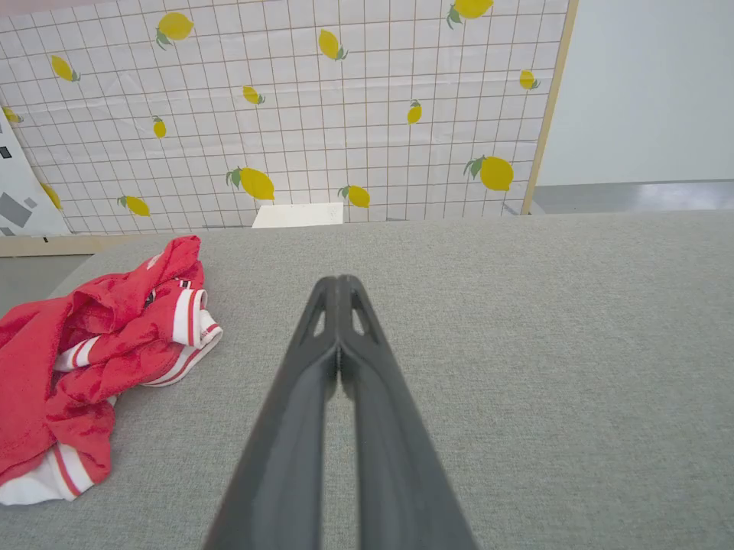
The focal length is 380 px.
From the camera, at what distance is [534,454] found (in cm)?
22.4

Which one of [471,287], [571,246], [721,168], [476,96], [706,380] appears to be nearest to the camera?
[706,380]

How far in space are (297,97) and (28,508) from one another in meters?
0.816

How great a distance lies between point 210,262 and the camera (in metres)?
0.386

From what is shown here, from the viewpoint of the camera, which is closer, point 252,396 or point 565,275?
point 252,396

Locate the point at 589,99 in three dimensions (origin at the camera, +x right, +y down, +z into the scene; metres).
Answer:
(0.590, -0.468, 1.025)

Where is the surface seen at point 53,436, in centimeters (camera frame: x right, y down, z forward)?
(-19.4, 10.1, 20.8)

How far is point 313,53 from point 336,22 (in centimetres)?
7.3

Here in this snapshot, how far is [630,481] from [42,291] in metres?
1.269

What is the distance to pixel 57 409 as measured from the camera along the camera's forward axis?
0.205 m

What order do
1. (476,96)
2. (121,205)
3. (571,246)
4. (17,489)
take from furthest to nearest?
(121,205) → (476,96) → (571,246) → (17,489)

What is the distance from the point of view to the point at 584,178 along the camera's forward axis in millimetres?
1169

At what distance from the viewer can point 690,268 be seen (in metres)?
0.362

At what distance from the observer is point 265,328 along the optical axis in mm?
301

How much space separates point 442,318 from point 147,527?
0.237 metres

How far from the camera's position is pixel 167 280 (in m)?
0.301

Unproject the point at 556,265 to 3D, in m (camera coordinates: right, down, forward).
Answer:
(0.176, -0.010, 0.367)

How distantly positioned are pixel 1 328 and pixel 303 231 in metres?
0.296

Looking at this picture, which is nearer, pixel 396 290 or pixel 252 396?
pixel 252 396

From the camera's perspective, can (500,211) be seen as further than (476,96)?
Yes

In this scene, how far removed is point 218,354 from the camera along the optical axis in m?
0.280

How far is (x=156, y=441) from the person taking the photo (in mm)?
227

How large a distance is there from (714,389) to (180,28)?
0.954 m
